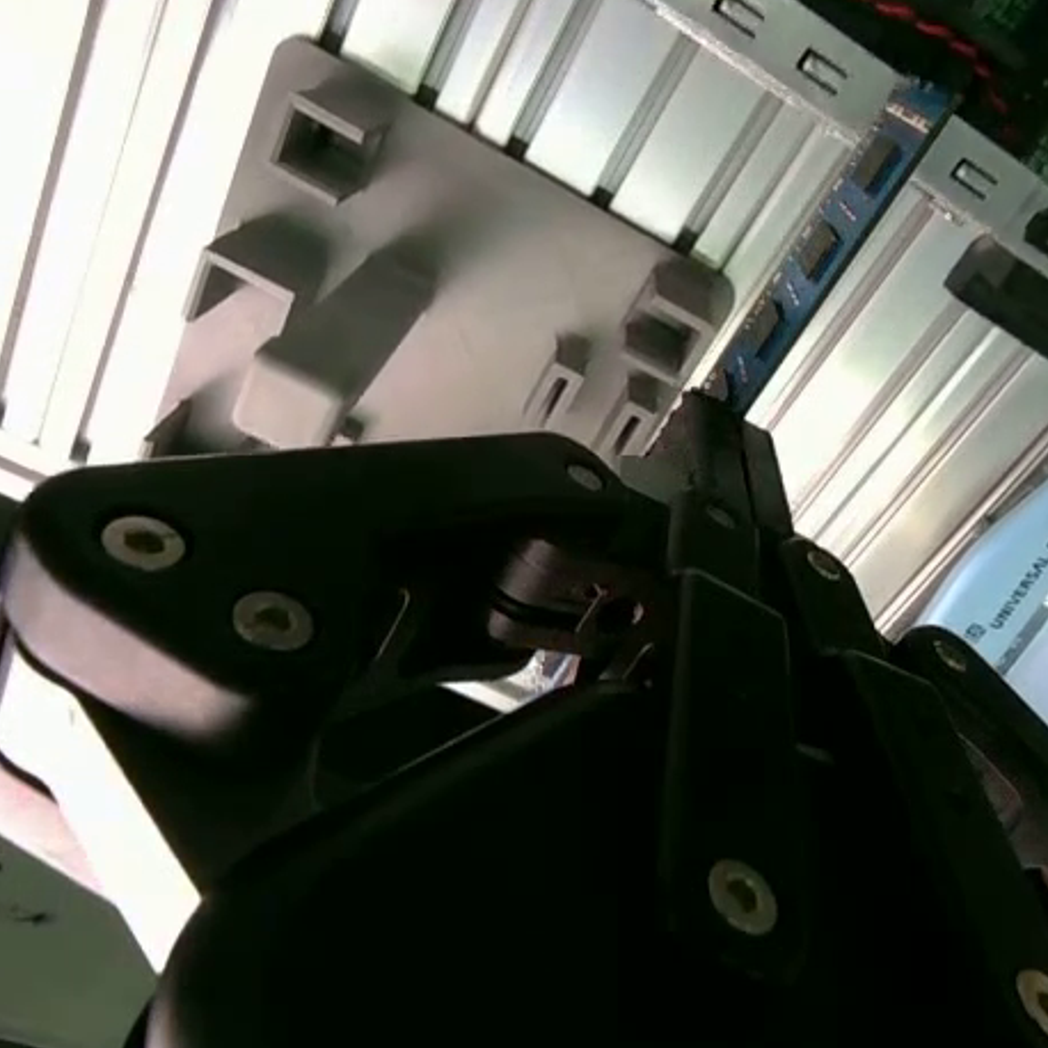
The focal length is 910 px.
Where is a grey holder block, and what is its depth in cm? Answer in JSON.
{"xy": [312, 374], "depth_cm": 26.7}
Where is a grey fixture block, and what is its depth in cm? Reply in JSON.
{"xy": [271, 255], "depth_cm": 36.5}
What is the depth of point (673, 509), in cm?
12.3
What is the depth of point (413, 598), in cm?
9.9
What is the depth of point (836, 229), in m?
0.17
